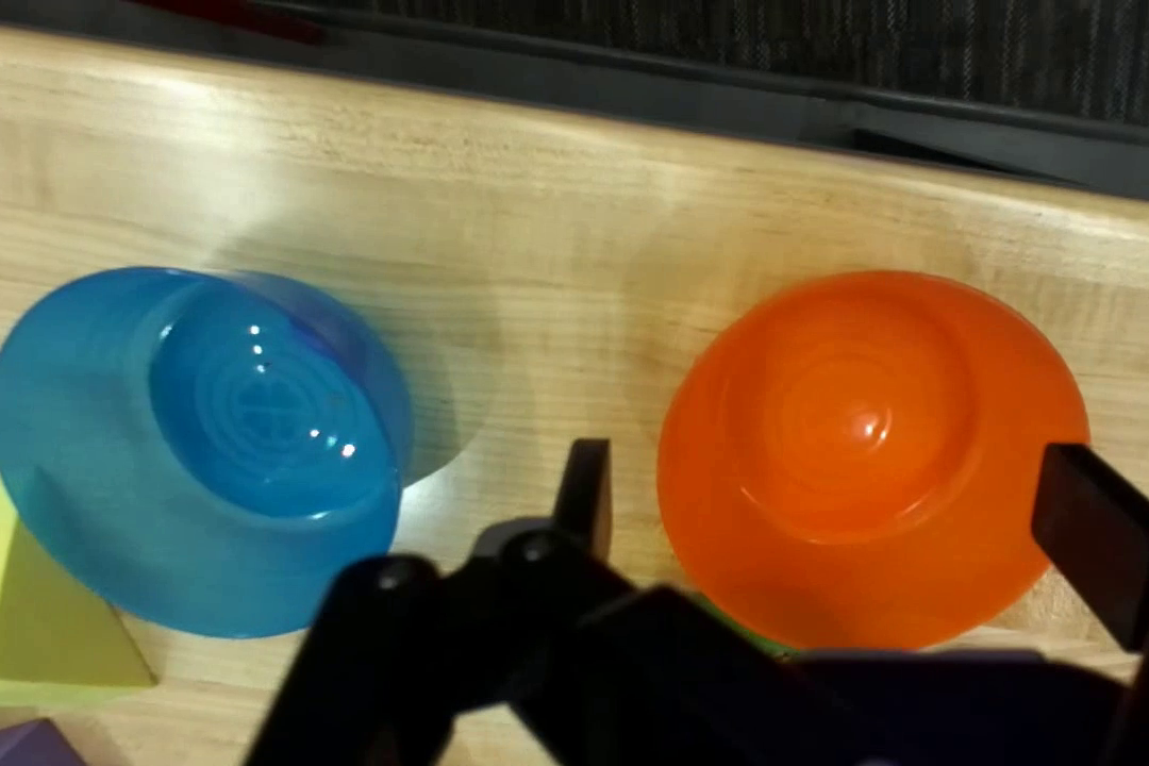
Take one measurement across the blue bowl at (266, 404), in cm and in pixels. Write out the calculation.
Physical size ~ 11.3 cm
Edge pixels: (187, 632), (216, 274)
Size in the image = sqrt((216 - 187)**2 + (632 - 274)**2) = 359 px
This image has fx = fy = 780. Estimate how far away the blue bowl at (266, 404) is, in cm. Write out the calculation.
Depth = focal length * physical size / size in the image = 780 * 11.3 / 359 = 24.6 cm
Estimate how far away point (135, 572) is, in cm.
25.0
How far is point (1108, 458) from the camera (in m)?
0.27
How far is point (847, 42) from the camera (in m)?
1.08
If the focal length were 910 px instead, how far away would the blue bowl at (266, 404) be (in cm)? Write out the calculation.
Depth = focal length * physical size / size in the image = 910 * 11.3 / 359 = 28.6 cm
